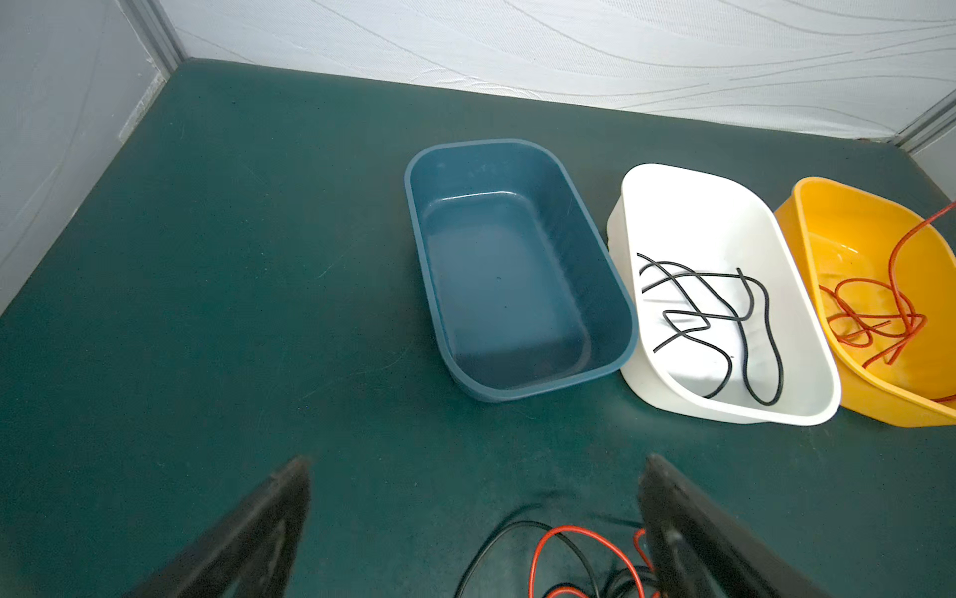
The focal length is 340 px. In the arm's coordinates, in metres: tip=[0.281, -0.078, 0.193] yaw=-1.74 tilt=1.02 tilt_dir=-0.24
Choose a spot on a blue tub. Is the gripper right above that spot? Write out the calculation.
Blue tub: at (529, 300)
Where the gripper would land: (440, 498)
Error right in the picture ~ 0.083 m
Error up in the picture ~ 0.161 m
Picture right, in the arm's axes = (cos(yaw), sin(yaw)) = (cos(-1.74), sin(-1.74)) = (-0.168, -0.986)
Picture up, in the arm's axes = (-sin(yaw), cos(yaw)) = (0.986, -0.168)
Move = error right * picture right + error up * picture up = 0.083 * (-0.168, -0.986) + 0.161 * (0.986, -0.168) = (0.145, -0.109) m
Goal = tip + move = (0.281, -0.078) + (0.145, -0.109) = (0.426, -0.187) m
Distance to move = sqrt(0.145**2 + (-0.109)**2) = 0.181 m
Lined up (within 0.02 m)? 0.181 >= 0.02, so no
